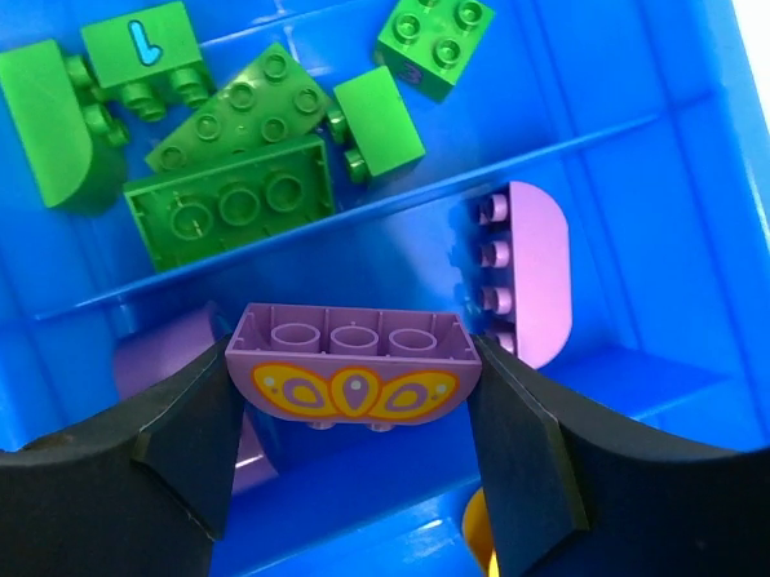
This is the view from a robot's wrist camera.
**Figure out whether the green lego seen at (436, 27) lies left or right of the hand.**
With the gripper as reference, the green lego seen at (436, 27) sits to the right.

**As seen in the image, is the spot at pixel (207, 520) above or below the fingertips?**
In the image, the spot at pixel (207, 520) is below the fingertips.

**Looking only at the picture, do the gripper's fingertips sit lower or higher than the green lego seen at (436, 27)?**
The gripper's fingertips are lower in the picture.

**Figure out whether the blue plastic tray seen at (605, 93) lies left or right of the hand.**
With the gripper as reference, the blue plastic tray seen at (605, 93) sits to the right.

